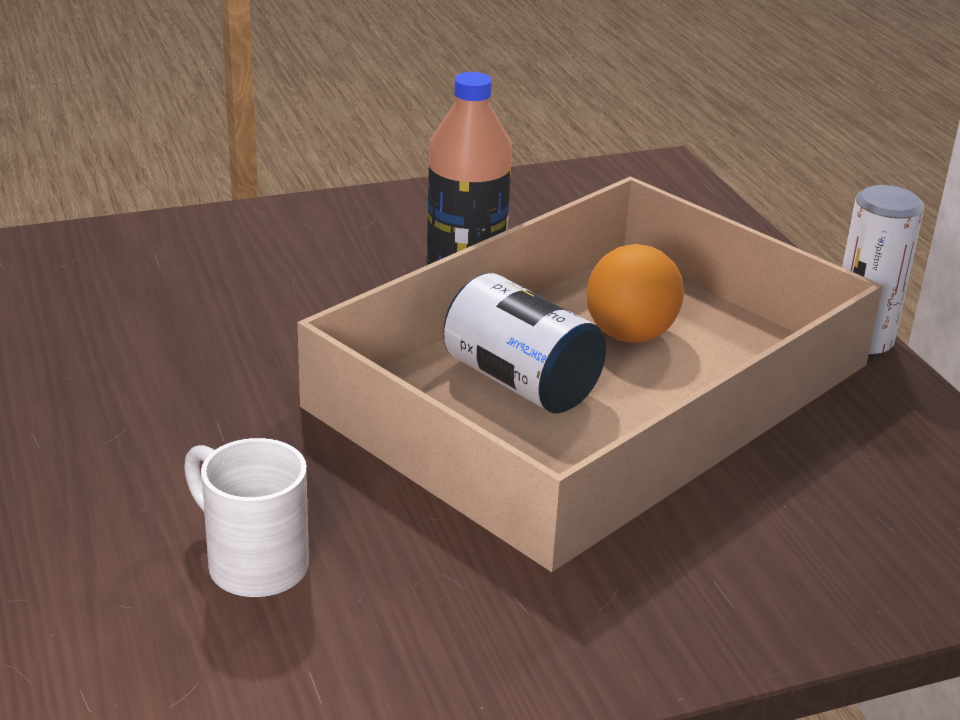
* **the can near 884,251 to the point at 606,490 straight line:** 34.2 centimeters
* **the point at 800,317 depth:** 123.4 centimeters
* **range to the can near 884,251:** 116.6 centimeters
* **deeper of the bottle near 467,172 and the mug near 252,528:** The bottle
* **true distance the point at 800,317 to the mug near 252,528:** 53.5 centimeters
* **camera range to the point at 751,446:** 110.7 centimeters
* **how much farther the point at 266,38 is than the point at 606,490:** 326.8 centimeters
